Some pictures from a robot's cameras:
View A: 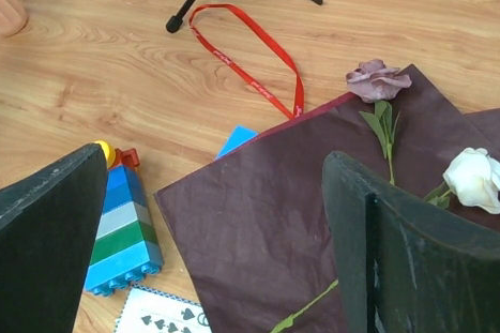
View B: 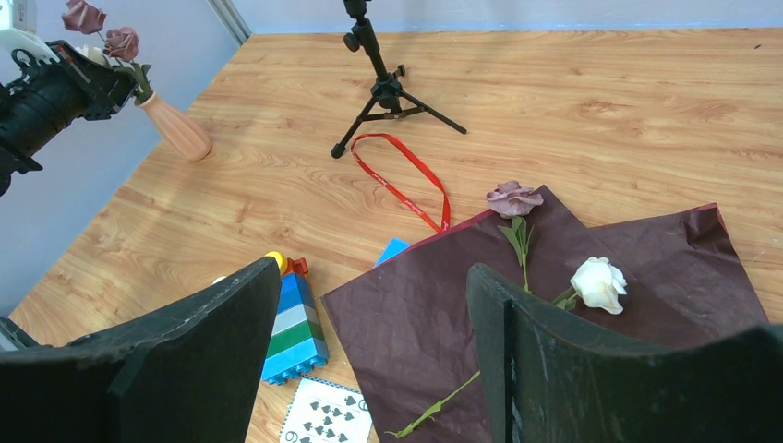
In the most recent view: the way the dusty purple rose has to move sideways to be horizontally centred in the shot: left.
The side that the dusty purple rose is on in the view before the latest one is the right.
